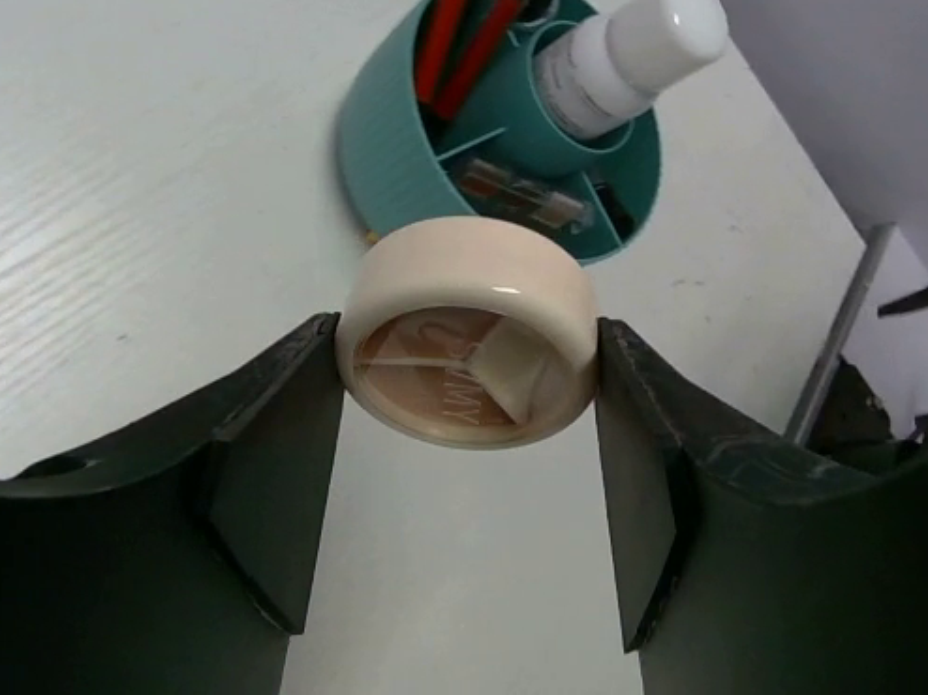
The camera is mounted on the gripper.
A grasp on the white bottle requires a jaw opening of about 36 mm.
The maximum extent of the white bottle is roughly 77 mm.
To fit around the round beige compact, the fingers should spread 45 mm.
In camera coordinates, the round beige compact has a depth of 134 mm.
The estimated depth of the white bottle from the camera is 284 mm.
